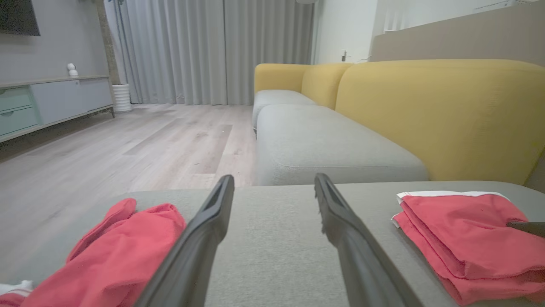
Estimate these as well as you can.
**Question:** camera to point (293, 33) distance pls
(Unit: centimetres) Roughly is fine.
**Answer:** 335 centimetres

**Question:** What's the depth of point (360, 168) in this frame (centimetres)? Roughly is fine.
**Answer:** 66 centimetres

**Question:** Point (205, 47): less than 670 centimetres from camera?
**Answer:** yes

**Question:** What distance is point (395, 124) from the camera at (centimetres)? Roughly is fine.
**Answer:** 93 centimetres

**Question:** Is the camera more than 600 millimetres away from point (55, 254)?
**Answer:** no

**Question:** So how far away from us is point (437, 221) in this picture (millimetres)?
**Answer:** 276 millimetres

